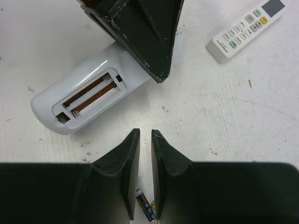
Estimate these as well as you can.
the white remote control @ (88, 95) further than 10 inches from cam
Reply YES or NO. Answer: NO
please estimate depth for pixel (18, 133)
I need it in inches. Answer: 7.6 inches
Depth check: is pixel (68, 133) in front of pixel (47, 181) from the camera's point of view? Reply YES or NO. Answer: NO
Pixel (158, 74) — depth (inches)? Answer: 6.2 inches
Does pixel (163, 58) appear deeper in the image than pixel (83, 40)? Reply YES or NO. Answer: NO
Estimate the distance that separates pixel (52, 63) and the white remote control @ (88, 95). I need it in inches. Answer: 4.0 inches
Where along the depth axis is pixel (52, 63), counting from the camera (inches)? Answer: 8.5 inches
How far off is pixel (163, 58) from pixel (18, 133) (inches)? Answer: 6.7 inches
